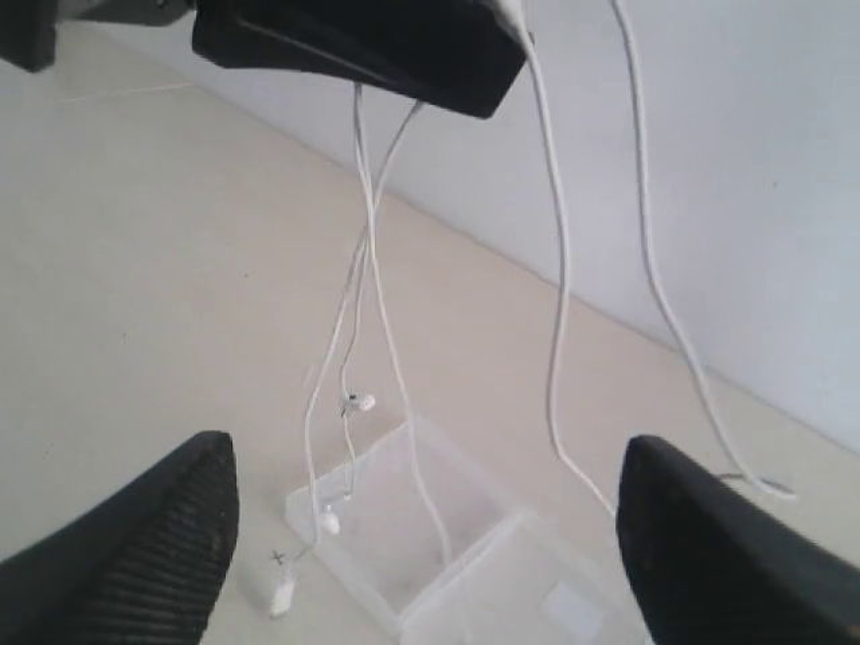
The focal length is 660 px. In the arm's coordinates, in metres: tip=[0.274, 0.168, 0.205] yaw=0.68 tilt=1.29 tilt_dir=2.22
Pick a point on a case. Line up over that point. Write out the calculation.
Case: pixel (383, 544)
Going straight down, the gripper lands: below the picture
Offset right in the picture ≈ 0.007 m
Offset up in the picture ≈ 0.147 m
Picture right, in the arm's axes = (cos(yaw), sin(yaw)) = (cos(0.68), sin(0.68)) = (0.778, 0.629)
Picture up, in the arm's axes = (-sin(yaw), cos(yaw)) = (-0.629, 0.778)
Move = offset right · picture right + offset up · picture up = 0.007 · (0.778, 0.629) + 0.147 · (-0.629, 0.778) = (-0.087, 0.119) m
New position = tip + move = (0.274, 0.168) + (-0.087, 0.119) = (0.187, 0.287) m
Length of the move = √((-0.087)² + 0.119²) = 0.147 m
Lined up already (within 0.02 m)? 0.147 ≥ 0.02, so no
